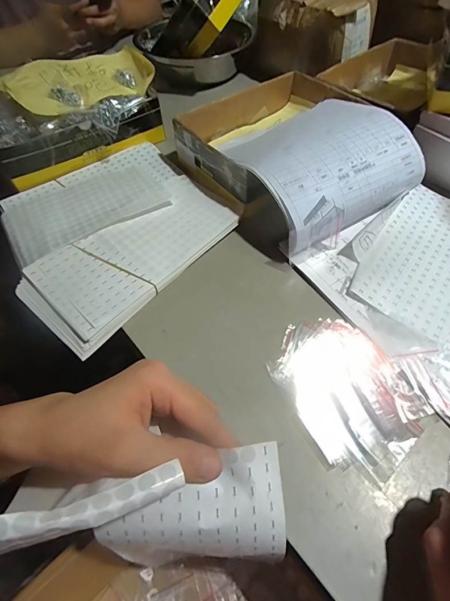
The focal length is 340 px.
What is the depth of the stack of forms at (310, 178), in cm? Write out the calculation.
Opposite edges: (246, 230), (421, 151)
True size ≈ 26.0 cm
Size in pixels = √((421 − 246)² + (230 − 151)²) = 192 px
Depth = focal length × true size / size in pixels = 340 × 26.0 / 192 = 46.0 cm
